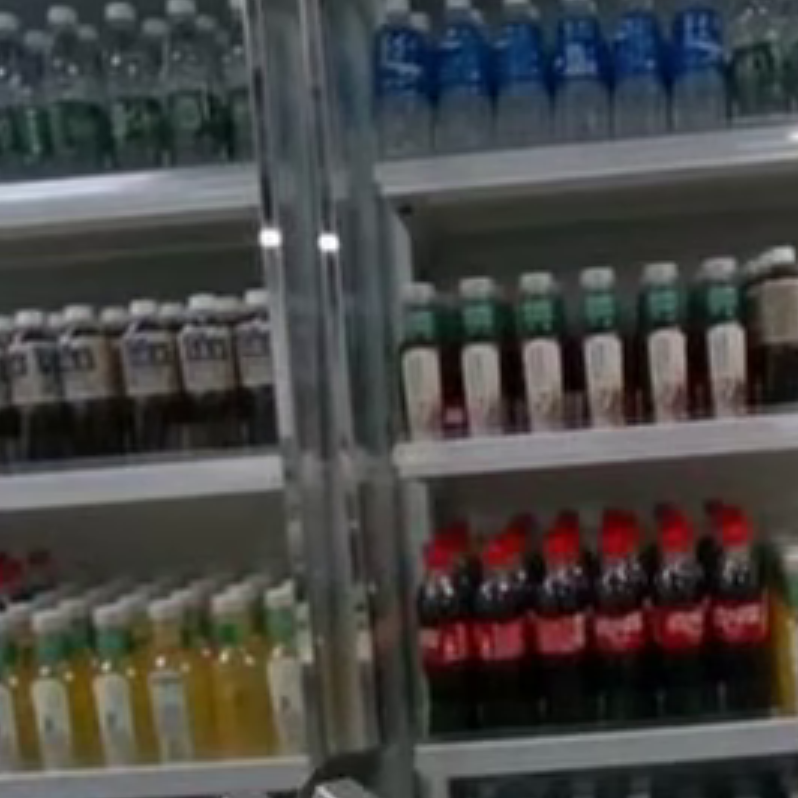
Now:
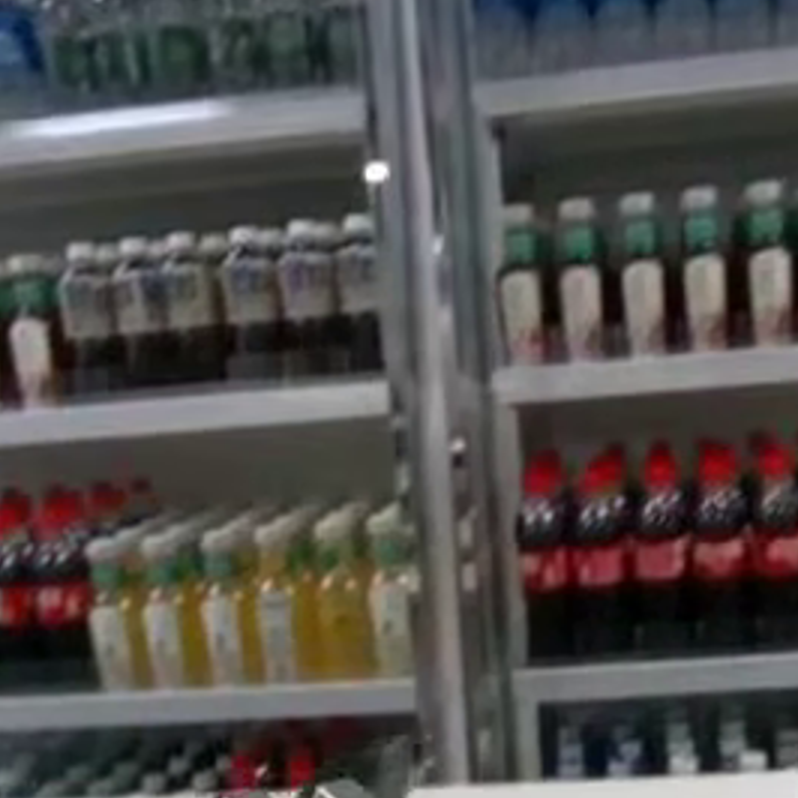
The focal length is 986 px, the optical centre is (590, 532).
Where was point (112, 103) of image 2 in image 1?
[11, 175]
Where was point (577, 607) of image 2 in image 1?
[478, 681]
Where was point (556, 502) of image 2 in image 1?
[458, 576]
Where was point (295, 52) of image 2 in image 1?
[198, 130]
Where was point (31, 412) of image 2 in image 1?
out of view
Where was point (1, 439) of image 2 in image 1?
out of view
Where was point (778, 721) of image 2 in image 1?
[683, 794]
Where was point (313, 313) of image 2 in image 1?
[213, 386]
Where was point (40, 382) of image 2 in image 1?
out of view
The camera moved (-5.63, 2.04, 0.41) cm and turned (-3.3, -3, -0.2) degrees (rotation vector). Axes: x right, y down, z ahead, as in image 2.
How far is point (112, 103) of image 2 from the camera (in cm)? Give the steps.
Match in image 1: (11, 175)
Lens distortion: small
Without the rotation = (11, 175) rotated by (3.3, 3, 0.2) degrees = (68, 119)
Parallax in x = 68 - 112 = -44 px
Pixels from centre = 68 - 590 = -522 px
Depth = (focal length · move right - pixels from centre · move ahead) / parallax = (986 · (-5.63) - (-522) · 0.41) / (-44) = (-5551.18 - (-214.02)) / (-44) = -5337.16 / (-44) = 121.3 cm
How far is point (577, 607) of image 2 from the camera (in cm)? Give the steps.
Match in image 1: (478, 681)
Lens distortion: small
Without the rotation = (478, 681) rotated by (3.3, 3, 0.2) degrees = (530, 622)
Parallax in x = 530 - 577 = -47 px
Pixels from centre = 530 - 590 = -60 px
Depth = (focal length · move right - pixels from centre · move ahead) / parallax = (986 · (-5.63) - (-60) · 0.41) / (-47) = (-5551.18 - (-24.6)) / (-47) = -5526.58 / (-47) = 117.6 cm
